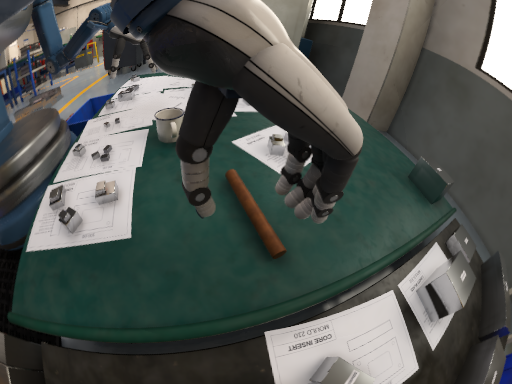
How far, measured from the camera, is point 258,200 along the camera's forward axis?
1.382 feet

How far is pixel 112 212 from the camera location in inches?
12.90

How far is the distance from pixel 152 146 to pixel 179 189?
206 mm

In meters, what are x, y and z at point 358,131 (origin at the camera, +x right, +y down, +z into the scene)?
(0.060, -0.036, 0.101)

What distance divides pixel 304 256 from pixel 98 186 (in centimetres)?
44.3

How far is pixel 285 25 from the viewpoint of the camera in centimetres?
150.4

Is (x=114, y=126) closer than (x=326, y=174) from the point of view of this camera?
No

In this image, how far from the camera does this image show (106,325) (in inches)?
7.27

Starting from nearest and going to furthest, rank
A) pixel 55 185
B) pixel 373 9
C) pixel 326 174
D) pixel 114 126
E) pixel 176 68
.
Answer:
pixel 176 68 → pixel 326 174 → pixel 55 185 → pixel 114 126 → pixel 373 9

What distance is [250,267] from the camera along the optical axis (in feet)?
1.018

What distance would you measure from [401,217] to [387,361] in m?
0.396

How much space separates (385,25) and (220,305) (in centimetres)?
206.2

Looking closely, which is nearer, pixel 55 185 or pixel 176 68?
pixel 176 68

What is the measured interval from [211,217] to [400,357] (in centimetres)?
48.9

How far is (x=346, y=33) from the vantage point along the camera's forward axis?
68.53 inches

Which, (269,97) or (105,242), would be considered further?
(105,242)

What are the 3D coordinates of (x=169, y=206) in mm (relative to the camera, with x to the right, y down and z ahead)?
(-175, 29, 369)

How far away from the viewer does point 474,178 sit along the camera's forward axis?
2.713ft

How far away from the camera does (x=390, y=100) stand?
1.354m

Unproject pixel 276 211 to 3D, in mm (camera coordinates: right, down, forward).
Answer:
(43, 41, 407)

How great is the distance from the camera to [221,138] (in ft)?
1.896

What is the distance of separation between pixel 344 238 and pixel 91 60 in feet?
20.766

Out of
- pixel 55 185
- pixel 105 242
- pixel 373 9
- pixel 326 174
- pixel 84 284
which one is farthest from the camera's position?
pixel 373 9
